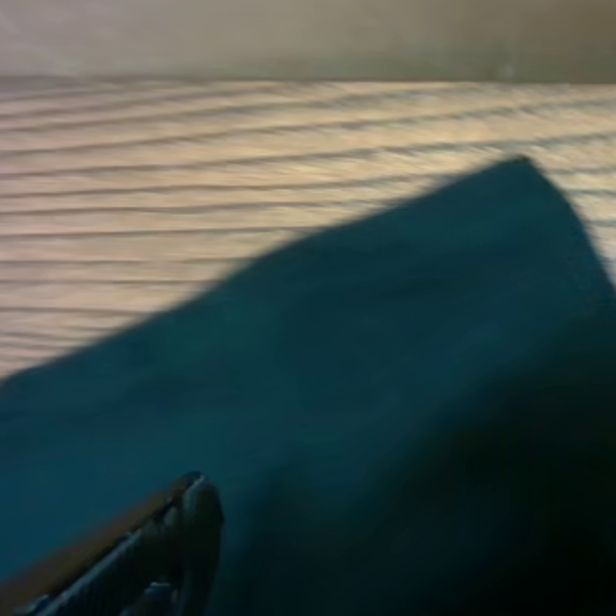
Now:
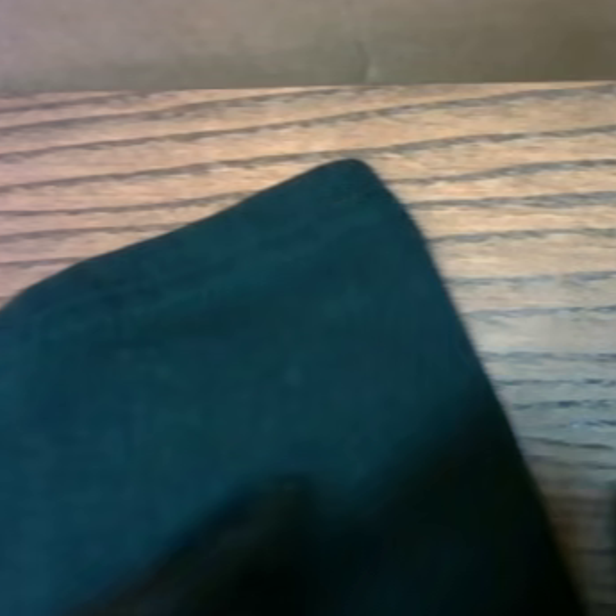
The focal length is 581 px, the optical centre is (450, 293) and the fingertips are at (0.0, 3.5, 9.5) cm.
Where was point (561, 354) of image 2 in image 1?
out of view
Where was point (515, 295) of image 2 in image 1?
out of view
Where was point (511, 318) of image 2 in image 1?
out of view
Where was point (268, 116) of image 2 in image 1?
[422, 109]
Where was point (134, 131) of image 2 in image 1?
[305, 118]
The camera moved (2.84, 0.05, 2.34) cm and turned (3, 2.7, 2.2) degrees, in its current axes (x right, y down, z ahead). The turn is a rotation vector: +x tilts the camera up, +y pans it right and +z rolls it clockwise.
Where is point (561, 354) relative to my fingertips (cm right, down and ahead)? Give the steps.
Same point in image 1: out of view, so can't triangulate
Depth by eye ≈ 11.2 cm
Right of the camera = (x - centre x) × depth / focal length = (561 - 450) × 11.2 / 581 = 2.1 cm
Down from the camera = (y - centre y) × depth / focal length = (354 - 293) × 11.2 / 581 = 1.2 cm
Offset = (right, down, depth) - fingertips = (2.1, 1.2, 11.2) - (0.0, 3.5, 9.5) = (2.1, -2.3, 1.7) cm
Is that point where the fingertips would close? no
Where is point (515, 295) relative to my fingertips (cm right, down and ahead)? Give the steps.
Same point in image 1: out of view, so can't triangulate
Depth by eye ≈ 11.9 cm
Right of the camera = (x - centre x) × depth / focal length = (515 - 450) × 11.9 / 581 = 1.3 cm
Down from the camera = (y - centre y) × depth / focal length = (295 - 293) × 11.9 / 581 = 0.0 cm
Offset = (right, down, depth) - fingertips = (1.3, 0.0, 11.9) - (0.0, 3.5, 9.5) = (1.3, -3.5, 2.4) cm
Is that point where the fingertips would close? no
